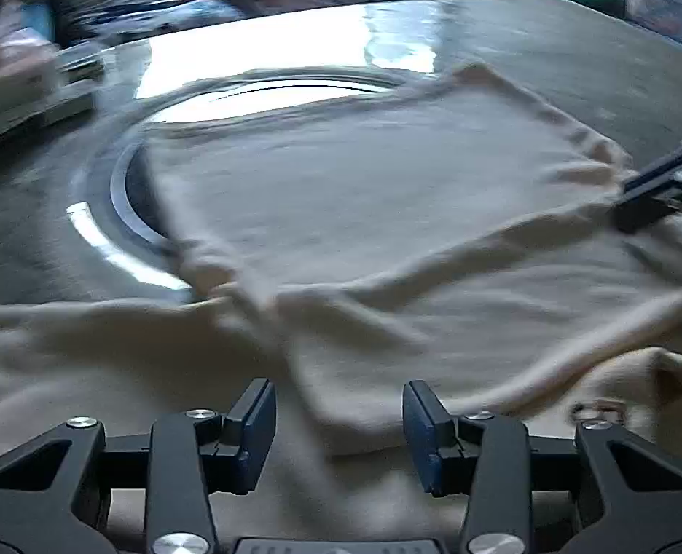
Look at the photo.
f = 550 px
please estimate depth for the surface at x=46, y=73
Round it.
40 cm

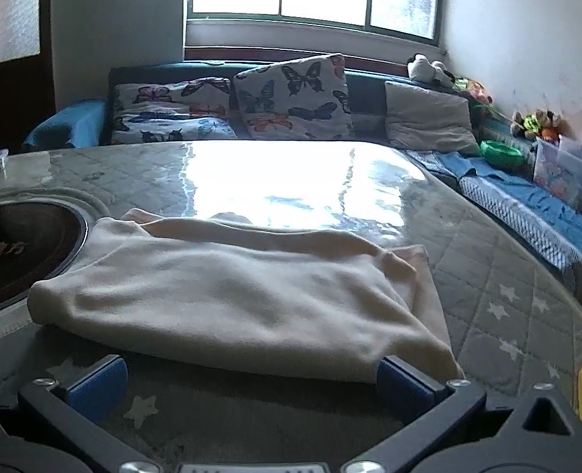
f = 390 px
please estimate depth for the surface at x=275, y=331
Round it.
22 cm

